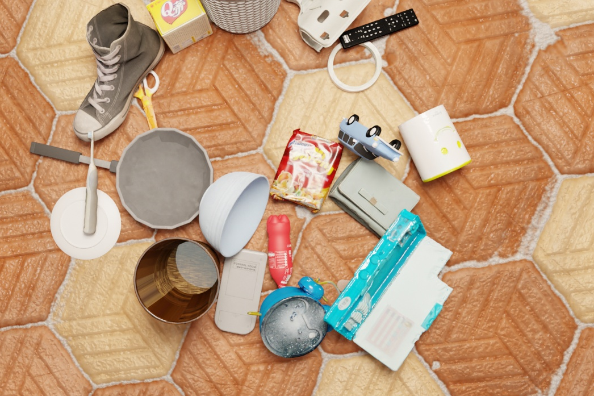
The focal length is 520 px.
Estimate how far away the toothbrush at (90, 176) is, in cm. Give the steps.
Edge pixels: (92, 131), (87, 235)
True size parallel to the image plane ≈ 18.2 cm
Apparent size = sqrt((92 - 87)^2 + (235 - 131)^2) = 104 px
Depth = focal length * true size / apparent size = 520 * 18.2 / 104 = 91.0 cm
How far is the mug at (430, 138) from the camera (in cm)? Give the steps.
Edge pixels: (419, 114), (447, 173)
True size parallel to the image plane ≈ 11.1 cm
Apparent size = sqrt((447 - 419)^2 + (173 - 114)^2) = 65 px
Depth = focal length * true size / apparent size = 520 * 11.1 / 65 = 88.8 cm
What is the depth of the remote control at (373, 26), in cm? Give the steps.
Edge pixels: (340, 42), (416, 16)
True size parallel to the image plane ≈ 14.0 cm
Apparent size = sqrt((416 - 340)^2 + (42 - 16)^2) = 80 px
Depth = focal length * true size / apparent size = 520 * 14.0 / 80 = 91.0 cm
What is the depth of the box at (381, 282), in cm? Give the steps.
Edge pixels: (418, 216), (334, 330)
True size parallel to the image plane ≈ 23.7 cm
Apparent size = sqrt((418 - 334)^2 + (330 - 216)^2) = 142 px
Depth = focal length * true size / apparent size = 520 * 23.7 / 142 = 86.8 cm
